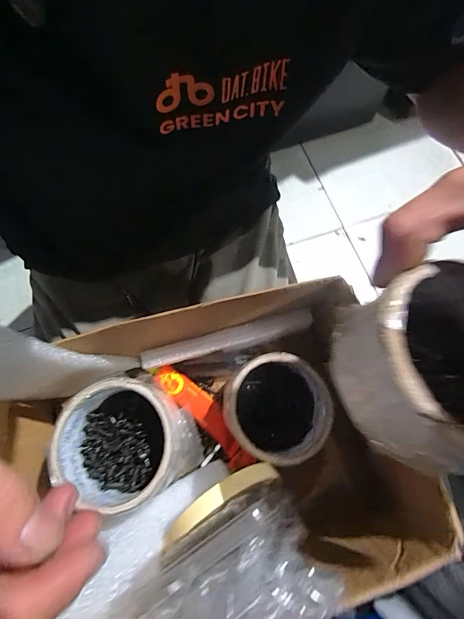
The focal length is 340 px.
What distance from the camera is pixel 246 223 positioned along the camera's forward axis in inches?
16.23

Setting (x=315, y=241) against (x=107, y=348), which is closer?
(x=107, y=348)

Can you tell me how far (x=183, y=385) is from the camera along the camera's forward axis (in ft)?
1.058

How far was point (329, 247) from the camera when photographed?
0.928m

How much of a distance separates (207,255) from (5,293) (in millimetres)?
802

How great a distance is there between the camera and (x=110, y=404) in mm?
282

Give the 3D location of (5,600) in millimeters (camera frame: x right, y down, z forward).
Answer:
(-70, 88, 108)

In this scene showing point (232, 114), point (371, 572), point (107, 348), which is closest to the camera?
point (371, 572)

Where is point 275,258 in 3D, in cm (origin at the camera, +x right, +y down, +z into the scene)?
(5.1, -6.3, 40.3)

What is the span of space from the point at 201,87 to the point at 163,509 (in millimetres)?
315

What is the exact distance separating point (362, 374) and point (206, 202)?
0.292m

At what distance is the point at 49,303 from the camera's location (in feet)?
1.255

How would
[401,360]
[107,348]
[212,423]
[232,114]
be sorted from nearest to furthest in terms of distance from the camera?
1. [401,360]
2. [232,114]
3. [107,348]
4. [212,423]

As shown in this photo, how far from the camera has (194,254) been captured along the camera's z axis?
1.335 feet

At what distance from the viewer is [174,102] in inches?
8.97

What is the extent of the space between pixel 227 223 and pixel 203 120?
163 mm

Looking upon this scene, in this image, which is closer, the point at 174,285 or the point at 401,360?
the point at 401,360

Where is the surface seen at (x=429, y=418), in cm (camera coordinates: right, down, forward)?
(7.1, 3.9, 13.1)

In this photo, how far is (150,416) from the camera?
0.908ft

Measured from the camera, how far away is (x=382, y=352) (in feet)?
0.468

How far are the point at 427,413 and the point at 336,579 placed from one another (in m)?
0.127

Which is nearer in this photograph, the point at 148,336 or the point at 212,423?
the point at 148,336

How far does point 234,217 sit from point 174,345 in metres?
0.187
